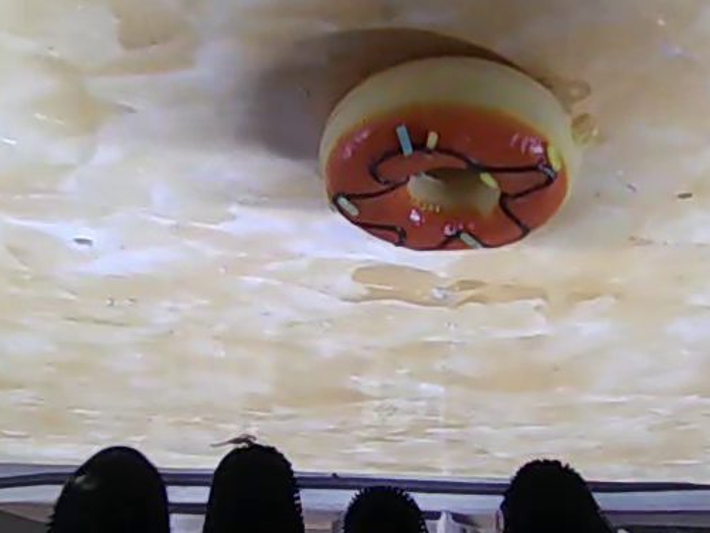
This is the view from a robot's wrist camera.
The distance from the camera to the surface at (x=150, y=369) is 32.2 centimeters.
Looking at the surface at (x=398, y=98) and the surface at (x=696, y=441), the one further back is the surface at (x=696, y=441).
As the crow flies, the surface at (x=150, y=369) to the red-iced donut at (x=447, y=172) is 21.1 centimeters.
The distance from the camera to the surface at (x=396, y=349) is 28.3 centimeters.
The distance between the lens and the red-iced donut at (x=447, y=172) is 14.5 centimeters.
Of the surface at (x=372, y=454) and the surface at (x=373, y=10), the more distant from the viewpoint is the surface at (x=372, y=454).
